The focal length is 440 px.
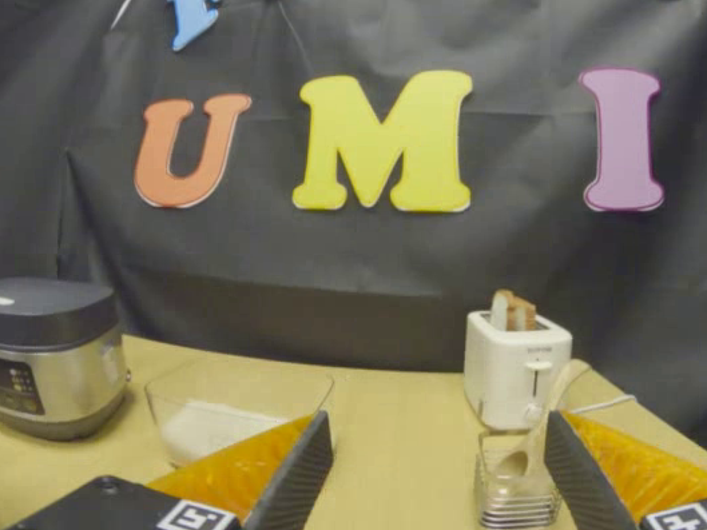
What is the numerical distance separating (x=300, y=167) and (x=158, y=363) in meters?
0.53

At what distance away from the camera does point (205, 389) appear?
0.64 meters

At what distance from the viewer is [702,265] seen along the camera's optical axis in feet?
2.05

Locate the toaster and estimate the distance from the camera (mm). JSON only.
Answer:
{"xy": [516, 362], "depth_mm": 522}

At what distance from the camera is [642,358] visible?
2.283ft

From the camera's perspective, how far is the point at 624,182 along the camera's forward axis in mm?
649

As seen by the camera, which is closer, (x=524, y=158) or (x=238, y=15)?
(x=524, y=158)

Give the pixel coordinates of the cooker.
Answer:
[42, 353]

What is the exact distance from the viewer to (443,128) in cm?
76.5

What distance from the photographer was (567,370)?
0.40m

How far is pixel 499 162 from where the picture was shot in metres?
0.73

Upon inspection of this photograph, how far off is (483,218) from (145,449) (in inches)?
26.54

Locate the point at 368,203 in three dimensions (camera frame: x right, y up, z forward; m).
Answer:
(0.026, 0.132, 0.819)

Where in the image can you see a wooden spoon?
[539, 429]

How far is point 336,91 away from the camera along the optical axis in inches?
32.75

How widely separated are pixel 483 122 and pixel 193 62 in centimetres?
73.9

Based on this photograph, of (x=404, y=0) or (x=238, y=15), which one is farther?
(x=238, y=15)

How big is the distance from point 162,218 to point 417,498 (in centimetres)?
85.7

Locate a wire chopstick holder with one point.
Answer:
[516, 495]

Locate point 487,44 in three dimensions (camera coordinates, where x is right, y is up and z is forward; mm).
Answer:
(242, 491, 732)

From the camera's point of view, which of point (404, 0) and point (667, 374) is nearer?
point (667, 374)
